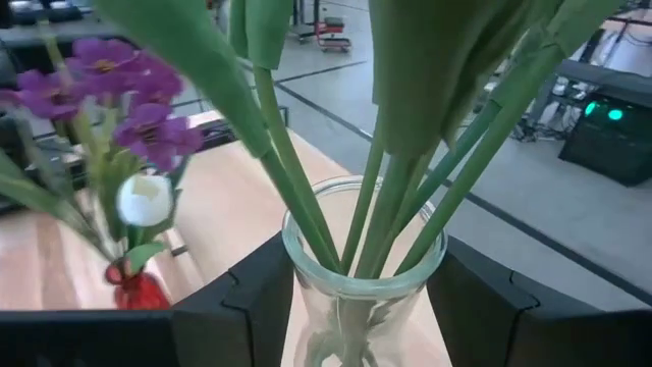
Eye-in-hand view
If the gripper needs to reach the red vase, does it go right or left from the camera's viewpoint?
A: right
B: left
B
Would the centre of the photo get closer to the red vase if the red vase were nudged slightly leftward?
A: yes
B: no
B
